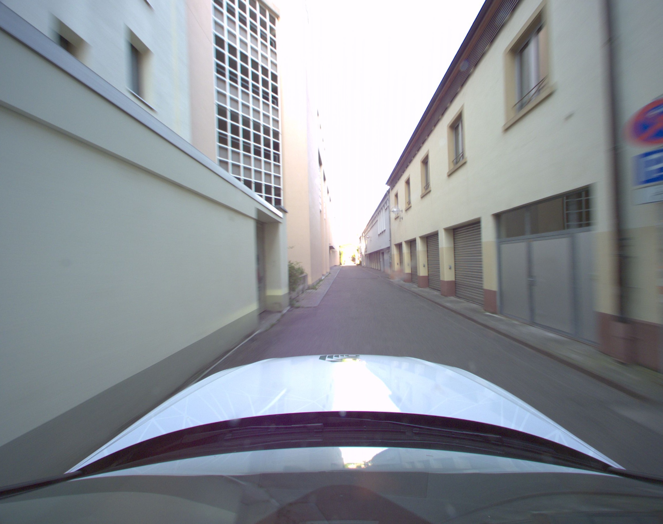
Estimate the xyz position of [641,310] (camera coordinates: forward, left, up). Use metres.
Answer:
(3.56, -4.40, -0.71)

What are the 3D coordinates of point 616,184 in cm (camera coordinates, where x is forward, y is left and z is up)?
(357, -403, 108)

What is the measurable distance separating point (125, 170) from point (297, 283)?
8.37 meters

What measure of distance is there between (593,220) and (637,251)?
32.5 inches

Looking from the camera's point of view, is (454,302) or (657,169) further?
(454,302)

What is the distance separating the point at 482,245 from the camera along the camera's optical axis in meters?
7.56

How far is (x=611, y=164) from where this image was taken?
3585mm

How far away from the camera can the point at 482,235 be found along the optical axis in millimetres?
7555

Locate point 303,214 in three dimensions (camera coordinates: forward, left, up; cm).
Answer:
(1330, 174, 245)

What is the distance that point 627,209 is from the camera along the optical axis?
3653mm

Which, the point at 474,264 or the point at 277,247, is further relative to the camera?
the point at 474,264

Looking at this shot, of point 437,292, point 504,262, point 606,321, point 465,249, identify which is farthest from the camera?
point 437,292

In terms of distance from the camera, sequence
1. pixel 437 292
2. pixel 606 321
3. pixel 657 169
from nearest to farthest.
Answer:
pixel 657 169, pixel 606 321, pixel 437 292

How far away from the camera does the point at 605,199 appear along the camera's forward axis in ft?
12.8

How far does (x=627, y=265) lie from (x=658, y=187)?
1.21m

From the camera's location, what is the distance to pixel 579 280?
467 centimetres

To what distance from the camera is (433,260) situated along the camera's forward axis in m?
13.0

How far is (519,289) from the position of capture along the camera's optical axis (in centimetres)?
628

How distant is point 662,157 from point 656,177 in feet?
0.78

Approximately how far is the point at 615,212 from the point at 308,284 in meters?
11.3

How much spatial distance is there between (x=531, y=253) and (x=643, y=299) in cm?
245

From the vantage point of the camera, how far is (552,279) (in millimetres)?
5278

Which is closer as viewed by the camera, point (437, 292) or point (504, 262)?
point (504, 262)
